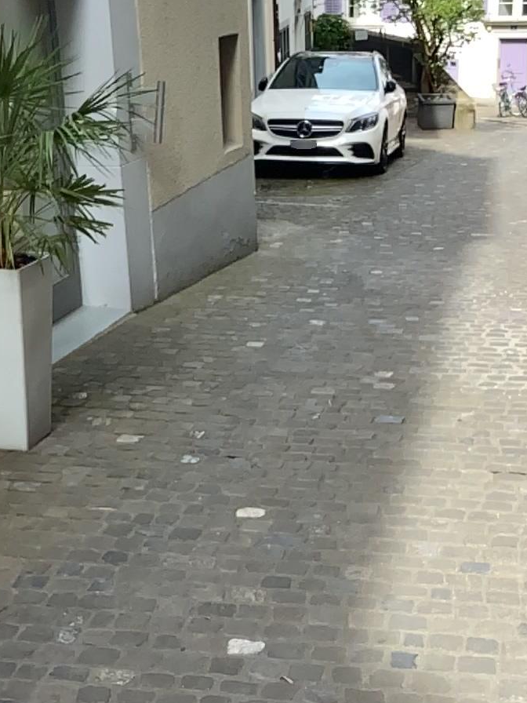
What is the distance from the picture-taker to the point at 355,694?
9.57ft

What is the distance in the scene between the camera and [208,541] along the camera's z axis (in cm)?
380

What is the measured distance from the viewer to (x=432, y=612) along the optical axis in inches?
131

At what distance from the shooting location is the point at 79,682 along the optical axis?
298 cm

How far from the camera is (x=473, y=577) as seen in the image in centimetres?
354

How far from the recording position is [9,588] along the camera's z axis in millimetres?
3484
